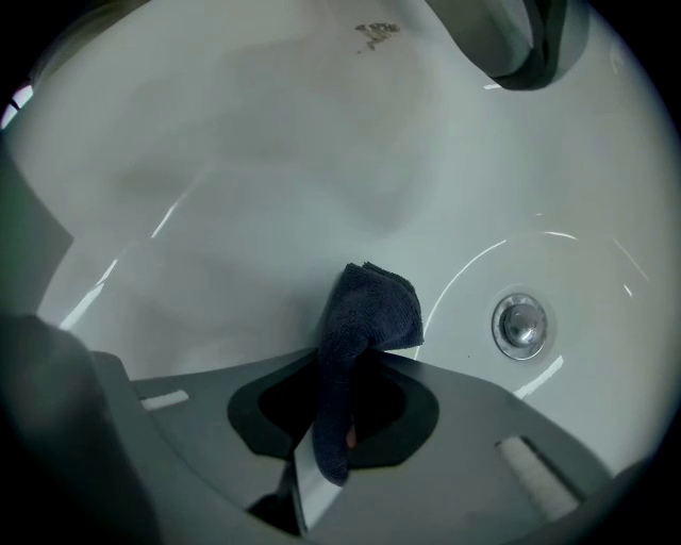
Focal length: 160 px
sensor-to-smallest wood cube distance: not in frame
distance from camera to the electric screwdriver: not in view
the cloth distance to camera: 77 millimetres
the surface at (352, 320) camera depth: 74 millimetres
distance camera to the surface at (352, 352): 69 millimetres
